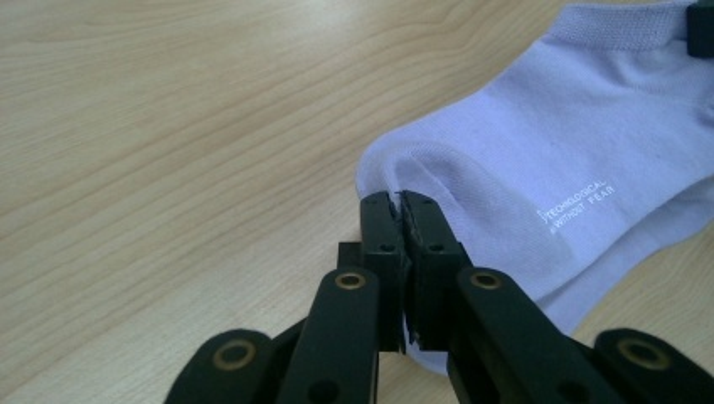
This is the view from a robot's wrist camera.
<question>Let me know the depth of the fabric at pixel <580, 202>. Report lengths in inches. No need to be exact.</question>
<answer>5 in.</answer>
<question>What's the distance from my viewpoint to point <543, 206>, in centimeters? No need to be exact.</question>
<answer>Approximately 13 cm.</answer>
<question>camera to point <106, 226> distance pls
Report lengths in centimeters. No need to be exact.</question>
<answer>I'd estimate 17 cm.</answer>
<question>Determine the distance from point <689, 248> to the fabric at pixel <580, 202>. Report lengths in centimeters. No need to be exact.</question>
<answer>approx 11 cm</answer>
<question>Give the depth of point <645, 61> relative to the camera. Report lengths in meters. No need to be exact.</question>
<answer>It's 0.14 m away.</answer>
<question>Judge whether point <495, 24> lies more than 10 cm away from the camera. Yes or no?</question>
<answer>yes</answer>
